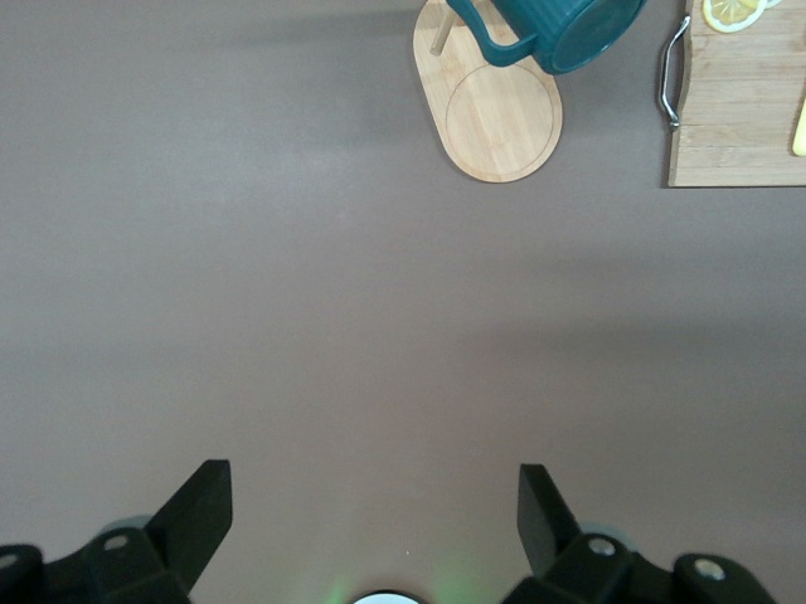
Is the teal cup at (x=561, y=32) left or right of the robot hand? right
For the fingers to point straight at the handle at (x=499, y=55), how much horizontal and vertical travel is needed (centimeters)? right 6.7 centimeters, up 20.5 centimeters
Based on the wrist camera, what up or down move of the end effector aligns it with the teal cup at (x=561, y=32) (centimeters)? up 21.1 centimeters
